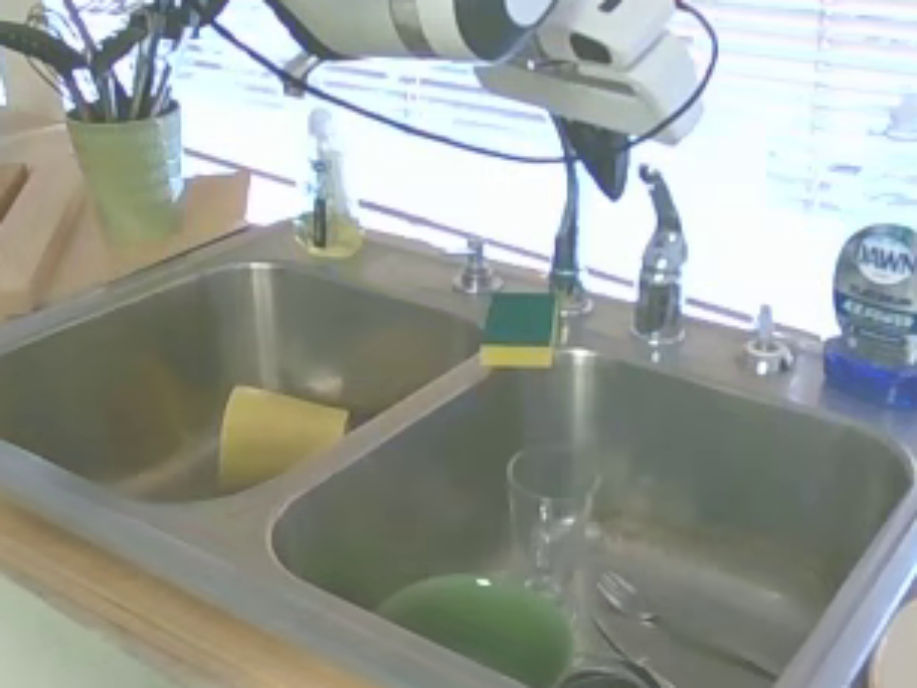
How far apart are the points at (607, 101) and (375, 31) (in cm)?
19.2
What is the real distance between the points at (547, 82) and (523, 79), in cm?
2.7
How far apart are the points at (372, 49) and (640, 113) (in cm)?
19.6
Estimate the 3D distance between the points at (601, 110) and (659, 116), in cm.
6.1
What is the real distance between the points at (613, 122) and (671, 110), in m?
0.059
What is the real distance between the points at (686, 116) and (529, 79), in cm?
13.3
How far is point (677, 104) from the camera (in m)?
0.803
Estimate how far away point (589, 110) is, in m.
0.856
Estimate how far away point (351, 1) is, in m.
0.709
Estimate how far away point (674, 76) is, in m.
0.794
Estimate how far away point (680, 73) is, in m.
0.797
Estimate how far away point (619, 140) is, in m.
0.904
